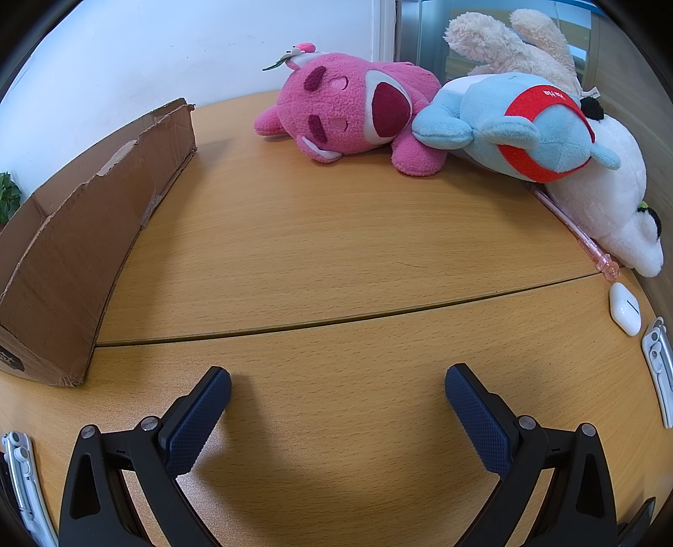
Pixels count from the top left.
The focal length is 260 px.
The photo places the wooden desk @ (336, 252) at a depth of 160 millimeters.
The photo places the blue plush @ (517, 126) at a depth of 107 millimeters.
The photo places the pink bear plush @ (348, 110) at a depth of 180 millimeters.
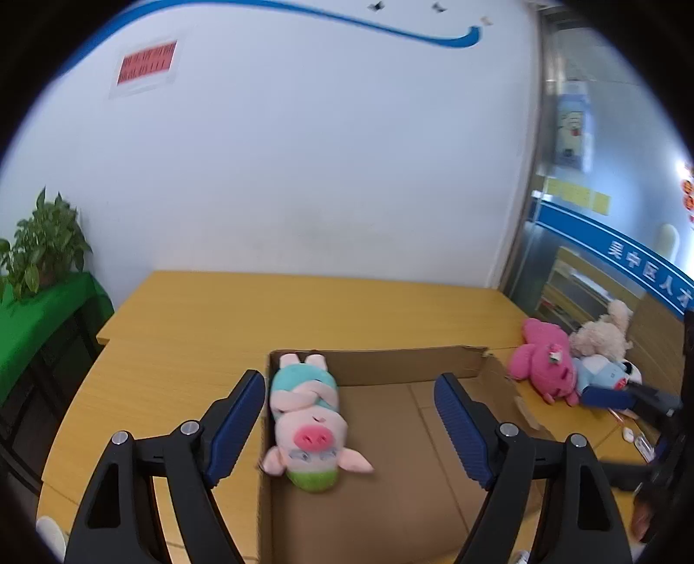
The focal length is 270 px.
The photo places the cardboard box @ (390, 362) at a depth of 481 millimeters.
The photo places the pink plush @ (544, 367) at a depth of 486 millimeters.
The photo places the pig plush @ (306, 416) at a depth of 297 millimeters.
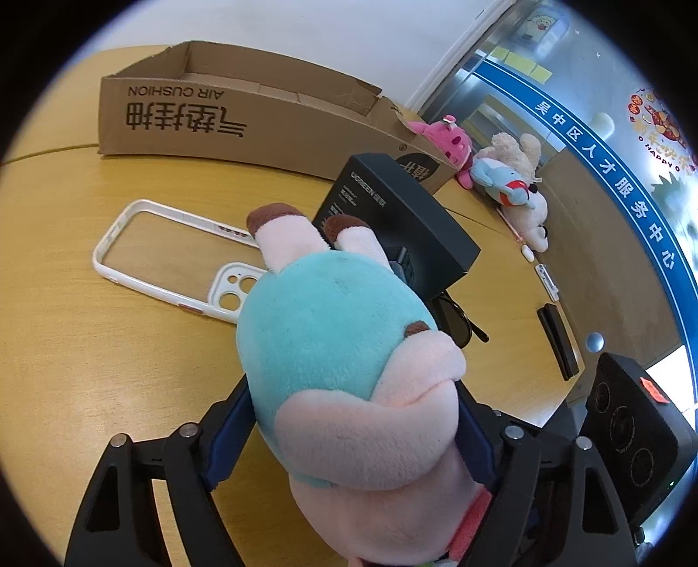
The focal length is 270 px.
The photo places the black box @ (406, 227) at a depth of 155 millimeters.
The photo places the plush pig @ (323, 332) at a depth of 86 millimeters.
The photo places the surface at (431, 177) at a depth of 328 millimeters.
